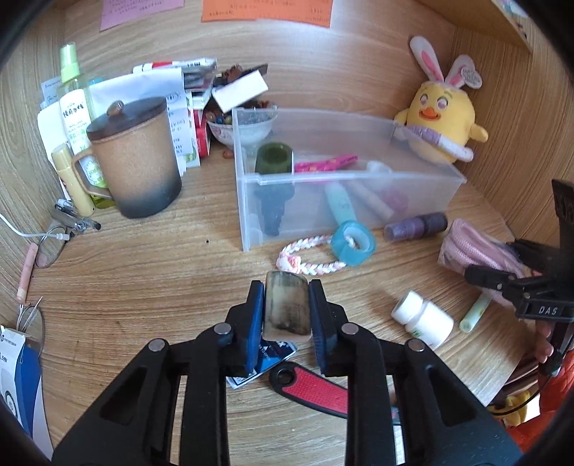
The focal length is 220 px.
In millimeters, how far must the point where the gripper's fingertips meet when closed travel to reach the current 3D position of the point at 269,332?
37

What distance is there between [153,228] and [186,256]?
0.06 metres

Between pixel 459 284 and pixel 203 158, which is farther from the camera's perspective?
pixel 203 158

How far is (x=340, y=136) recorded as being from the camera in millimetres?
298

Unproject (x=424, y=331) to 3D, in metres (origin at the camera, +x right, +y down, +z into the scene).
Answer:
(0.105, 0.075, 0.131)

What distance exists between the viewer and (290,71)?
30.4cm

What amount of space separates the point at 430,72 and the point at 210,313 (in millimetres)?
551

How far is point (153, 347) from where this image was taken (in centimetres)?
6.1

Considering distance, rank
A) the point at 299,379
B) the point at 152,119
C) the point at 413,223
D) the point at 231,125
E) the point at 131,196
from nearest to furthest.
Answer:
the point at 299,379
the point at 152,119
the point at 131,196
the point at 413,223
the point at 231,125

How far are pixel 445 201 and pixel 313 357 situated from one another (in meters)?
0.23

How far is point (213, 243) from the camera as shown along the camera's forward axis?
198mm

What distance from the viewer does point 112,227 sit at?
7.73 inches

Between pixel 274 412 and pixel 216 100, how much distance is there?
33.9 centimetres

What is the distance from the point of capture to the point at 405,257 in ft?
0.67

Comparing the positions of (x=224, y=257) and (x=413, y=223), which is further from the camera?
(x=413, y=223)

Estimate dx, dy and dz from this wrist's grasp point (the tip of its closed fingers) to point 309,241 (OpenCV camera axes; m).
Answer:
(0.021, -0.026, 0.070)

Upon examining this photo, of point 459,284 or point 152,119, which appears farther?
point 459,284

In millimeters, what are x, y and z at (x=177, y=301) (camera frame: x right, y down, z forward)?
(-87, 56, 155)

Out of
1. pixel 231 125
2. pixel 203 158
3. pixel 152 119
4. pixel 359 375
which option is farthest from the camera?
pixel 203 158

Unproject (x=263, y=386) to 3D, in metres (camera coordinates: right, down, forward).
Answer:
(-0.015, 0.103, 0.120)

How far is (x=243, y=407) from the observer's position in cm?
10.8

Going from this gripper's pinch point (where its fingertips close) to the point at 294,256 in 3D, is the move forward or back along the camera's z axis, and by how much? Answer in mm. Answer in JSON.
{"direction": "forward", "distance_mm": 47}

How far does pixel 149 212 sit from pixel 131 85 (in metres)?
0.15

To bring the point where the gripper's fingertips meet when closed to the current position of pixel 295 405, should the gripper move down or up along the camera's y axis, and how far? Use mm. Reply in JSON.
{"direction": "down", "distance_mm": 80}

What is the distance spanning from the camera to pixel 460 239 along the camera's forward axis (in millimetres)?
158

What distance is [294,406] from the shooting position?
4.39 inches

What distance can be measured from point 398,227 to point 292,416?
0.641 ft
